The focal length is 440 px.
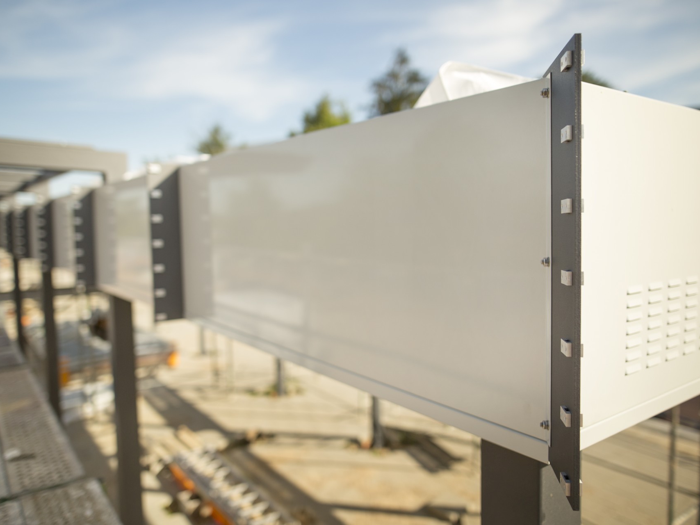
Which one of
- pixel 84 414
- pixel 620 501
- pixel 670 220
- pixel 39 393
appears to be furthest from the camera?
pixel 84 414

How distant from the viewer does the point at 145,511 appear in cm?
702

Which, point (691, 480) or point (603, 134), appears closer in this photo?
point (603, 134)

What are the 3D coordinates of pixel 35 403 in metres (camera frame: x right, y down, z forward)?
(-2.91, 1.31, 4.03)

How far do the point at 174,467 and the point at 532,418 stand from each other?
27.2 ft

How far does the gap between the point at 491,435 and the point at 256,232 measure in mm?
1439

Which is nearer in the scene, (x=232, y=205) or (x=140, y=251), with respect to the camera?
(x=232, y=205)

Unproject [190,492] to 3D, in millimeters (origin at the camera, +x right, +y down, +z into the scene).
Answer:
(-2654, 3828, 7289)

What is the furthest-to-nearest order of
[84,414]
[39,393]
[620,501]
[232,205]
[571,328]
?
1. [84,414]
2. [620,501]
3. [39,393]
4. [232,205]
5. [571,328]

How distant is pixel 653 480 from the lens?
18.9 feet

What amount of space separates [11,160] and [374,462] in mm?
7504

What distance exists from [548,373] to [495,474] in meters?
0.44

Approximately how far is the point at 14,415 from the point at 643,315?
4.63m

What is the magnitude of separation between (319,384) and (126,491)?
8954 millimetres

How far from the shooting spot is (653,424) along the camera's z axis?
9.61 metres

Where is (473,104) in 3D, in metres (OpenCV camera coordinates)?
(0.34, -0.43, 1.22)

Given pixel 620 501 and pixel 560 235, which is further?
pixel 620 501

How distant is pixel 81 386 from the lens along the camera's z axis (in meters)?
11.8

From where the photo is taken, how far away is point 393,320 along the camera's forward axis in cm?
152

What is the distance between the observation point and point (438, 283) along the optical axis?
1.34m

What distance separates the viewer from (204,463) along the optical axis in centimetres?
758

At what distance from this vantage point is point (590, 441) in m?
1.18

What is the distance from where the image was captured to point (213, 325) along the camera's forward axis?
262cm
